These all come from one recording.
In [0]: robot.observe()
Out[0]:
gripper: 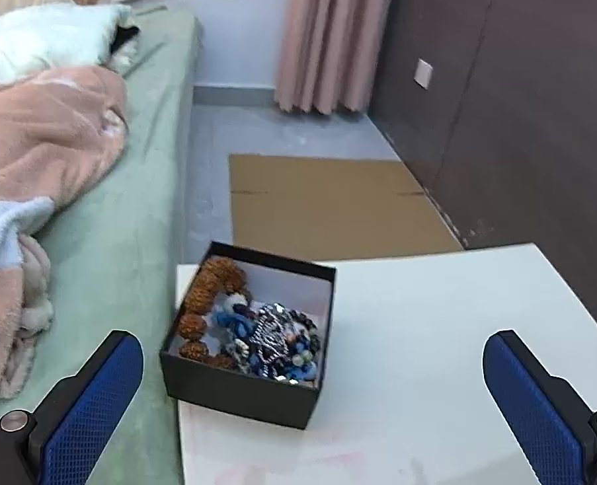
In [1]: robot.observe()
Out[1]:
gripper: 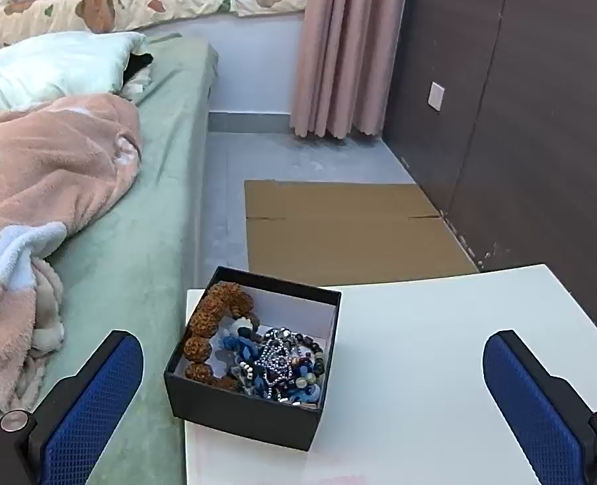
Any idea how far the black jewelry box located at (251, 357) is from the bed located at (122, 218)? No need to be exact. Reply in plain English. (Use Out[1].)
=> Roughly 0.28 meters.
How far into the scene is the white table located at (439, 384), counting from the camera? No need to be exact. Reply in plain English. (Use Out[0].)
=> The white table located at (439, 384) sits about 0.31 meters away.
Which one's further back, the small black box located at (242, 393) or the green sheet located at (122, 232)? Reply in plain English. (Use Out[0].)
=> The more distant is the green sheet.
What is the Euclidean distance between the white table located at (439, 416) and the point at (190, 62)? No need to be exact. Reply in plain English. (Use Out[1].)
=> Best guess: 1.14 meters.
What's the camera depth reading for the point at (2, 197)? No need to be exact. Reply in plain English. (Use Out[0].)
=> The point at (2, 197) sits about 0.31 meters away.
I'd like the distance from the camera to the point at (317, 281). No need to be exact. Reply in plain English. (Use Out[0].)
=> Roughly 0.33 meters.
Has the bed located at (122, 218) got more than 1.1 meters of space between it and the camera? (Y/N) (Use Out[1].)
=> N
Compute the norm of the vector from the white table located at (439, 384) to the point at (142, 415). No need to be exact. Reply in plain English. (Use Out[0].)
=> Just about 0.24 meters.
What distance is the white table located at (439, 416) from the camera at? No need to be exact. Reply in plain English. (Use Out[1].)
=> Close to 0.30 meters.
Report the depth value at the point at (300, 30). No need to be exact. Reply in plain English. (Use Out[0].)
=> I'd estimate 1.43 meters.
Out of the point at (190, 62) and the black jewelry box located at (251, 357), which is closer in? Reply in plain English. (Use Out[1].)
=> The closer one is the black jewelry box located at (251, 357).
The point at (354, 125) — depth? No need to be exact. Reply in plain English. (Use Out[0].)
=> Roughly 1.77 meters from the viewpoint.
